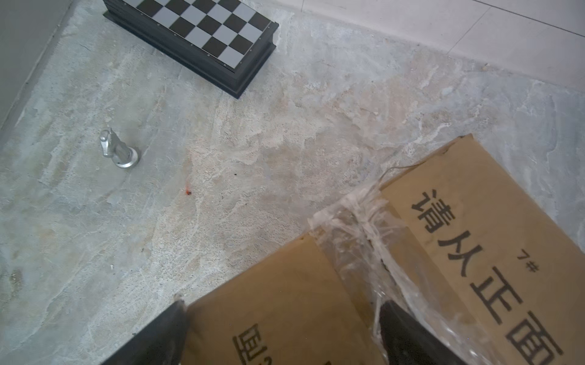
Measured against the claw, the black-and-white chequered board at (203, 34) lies left.
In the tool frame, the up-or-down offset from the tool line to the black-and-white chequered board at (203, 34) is 15 cm up.
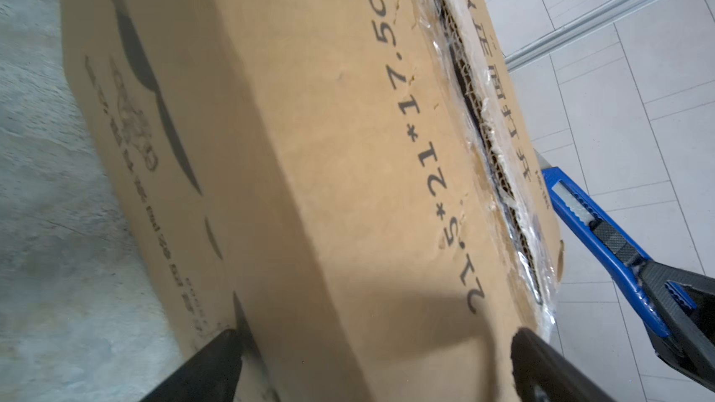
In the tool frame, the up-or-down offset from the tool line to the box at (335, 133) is 7 cm up.
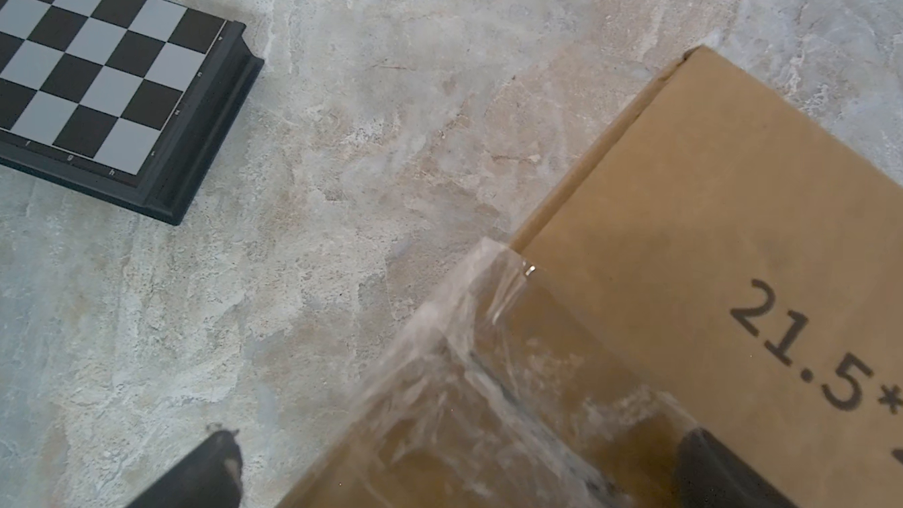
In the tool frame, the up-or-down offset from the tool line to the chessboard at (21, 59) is 3 cm up.
